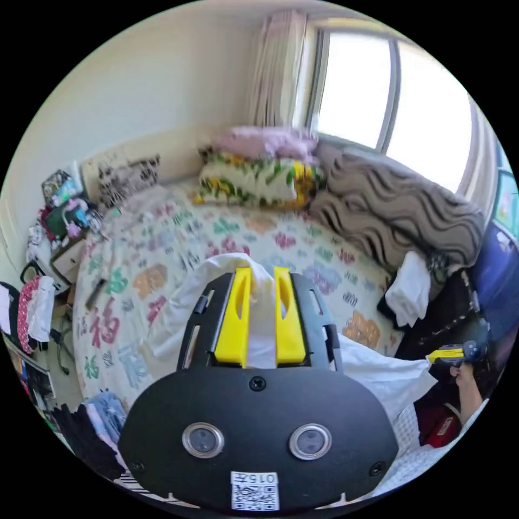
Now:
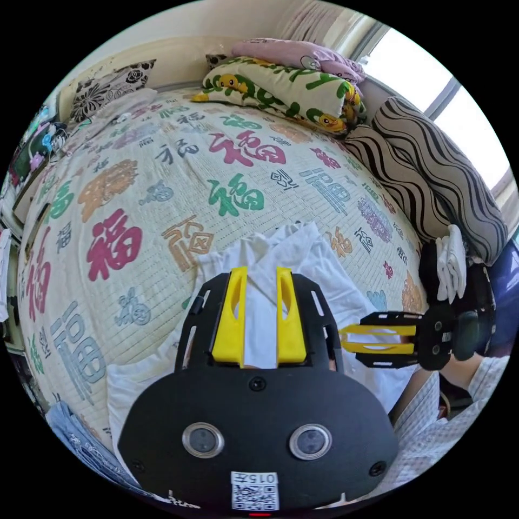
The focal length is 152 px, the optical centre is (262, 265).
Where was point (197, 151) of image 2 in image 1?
[198, 261]
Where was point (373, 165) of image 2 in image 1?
[332, 225]
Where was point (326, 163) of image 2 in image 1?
[283, 246]
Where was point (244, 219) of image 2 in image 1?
hidden
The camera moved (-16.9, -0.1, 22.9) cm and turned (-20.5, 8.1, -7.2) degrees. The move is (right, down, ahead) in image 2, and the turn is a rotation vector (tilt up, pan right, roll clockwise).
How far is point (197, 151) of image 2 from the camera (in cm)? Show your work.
In image 1: (198, 261)
Lens distortion: too large to triangulate
Depth by eye ≈ 25.1 cm
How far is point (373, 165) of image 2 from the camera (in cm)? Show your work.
In image 1: (332, 225)
Lens distortion: too large to triangulate
Depth by eye ≈ 48.2 cm
